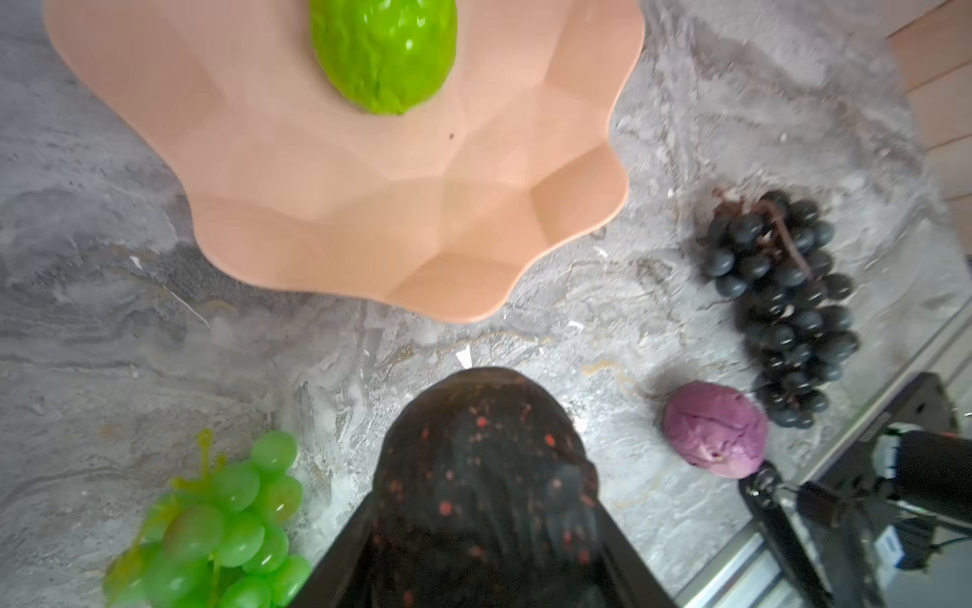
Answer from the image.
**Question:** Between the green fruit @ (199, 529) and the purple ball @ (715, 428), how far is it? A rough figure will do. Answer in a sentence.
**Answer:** The straight-line distance between the purple ball @ (715, 428) and the green fruit @ (199, 529) is 11 inches.

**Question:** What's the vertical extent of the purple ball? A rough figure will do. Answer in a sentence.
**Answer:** The purple ball rises 2 inches from the table.

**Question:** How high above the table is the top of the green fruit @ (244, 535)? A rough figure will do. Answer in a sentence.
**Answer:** Measured up from the table, the highest point of the green fruit @ (244, 535) is at 2 inches.

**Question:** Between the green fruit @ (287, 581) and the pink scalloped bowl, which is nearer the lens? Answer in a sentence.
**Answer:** Checking the pink scalloped bowl against the green fruit @ (287, 581), the one with less depth is the green fruit.

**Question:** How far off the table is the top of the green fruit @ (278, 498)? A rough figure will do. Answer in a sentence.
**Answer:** The top of the green fruit @ (278, 498) is 2 inches above the table.

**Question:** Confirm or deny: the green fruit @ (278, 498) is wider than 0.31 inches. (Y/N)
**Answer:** Y

